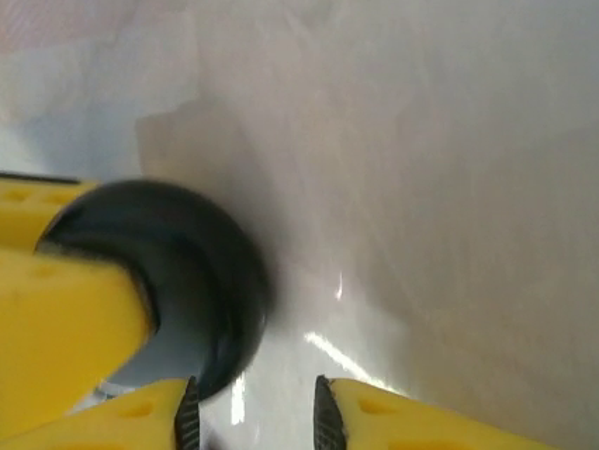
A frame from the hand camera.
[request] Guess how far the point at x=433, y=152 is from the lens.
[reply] 77 mm
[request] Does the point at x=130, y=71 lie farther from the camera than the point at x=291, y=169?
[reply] yes
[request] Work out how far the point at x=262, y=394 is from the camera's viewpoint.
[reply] 133 mm
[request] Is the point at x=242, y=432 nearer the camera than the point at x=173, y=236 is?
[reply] no
